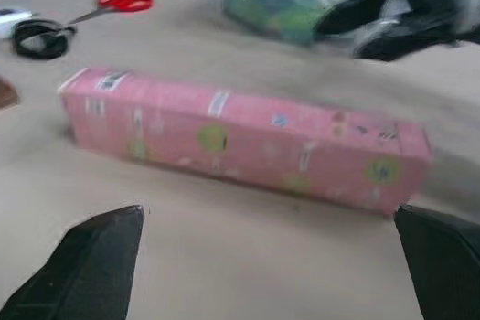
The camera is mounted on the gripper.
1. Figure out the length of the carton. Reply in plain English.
Physically, the carton is about 0.266 m in length.
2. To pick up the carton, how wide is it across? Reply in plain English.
For the carton, the width is 0.065 m.
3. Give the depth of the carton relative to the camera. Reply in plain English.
The carton has a depth from the camera of 0.255 m.
